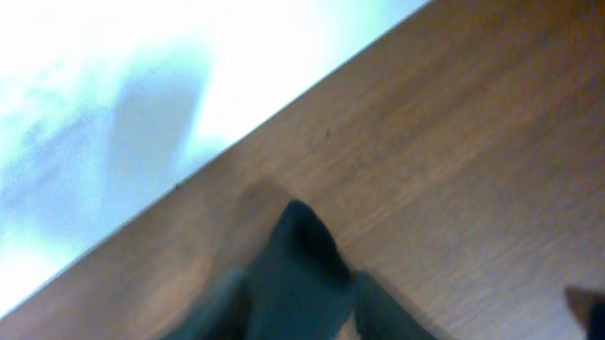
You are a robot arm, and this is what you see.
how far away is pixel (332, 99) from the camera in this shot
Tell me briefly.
The z-distance from the camera to pixel (332, 99) is 11.9 in.
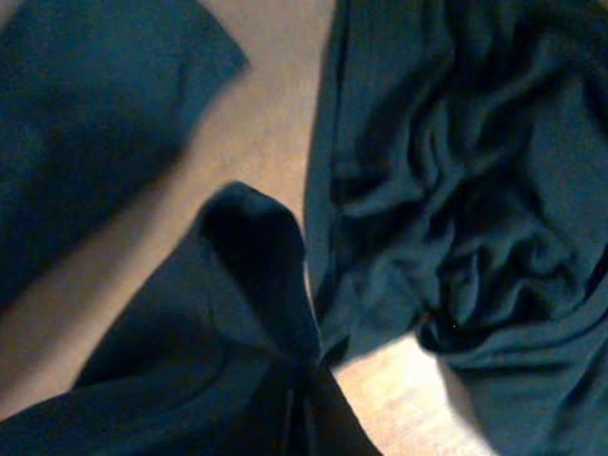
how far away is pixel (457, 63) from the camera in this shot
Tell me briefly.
The z-distance from the camera to pixel (457, 63) is 8.8 in.
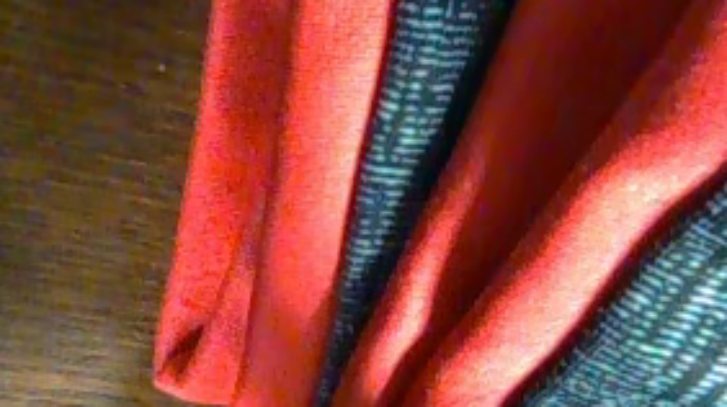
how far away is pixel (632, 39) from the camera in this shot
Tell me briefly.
The z-distance from the camera to pixel (632, 39) is 3.4 in.
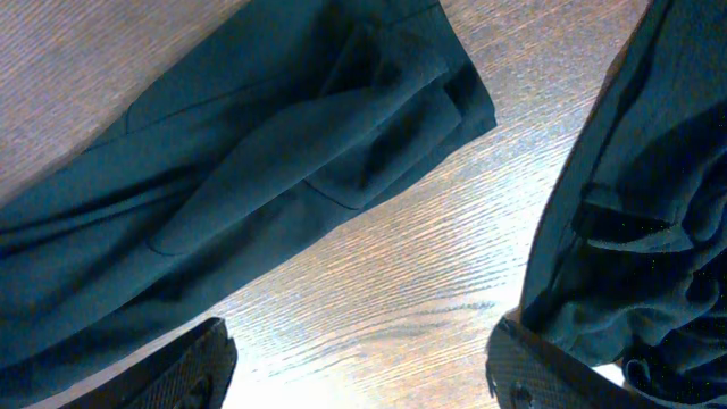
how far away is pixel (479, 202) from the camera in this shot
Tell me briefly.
The z-distance from the camera to pixel (479, 202) is 8.8 in.
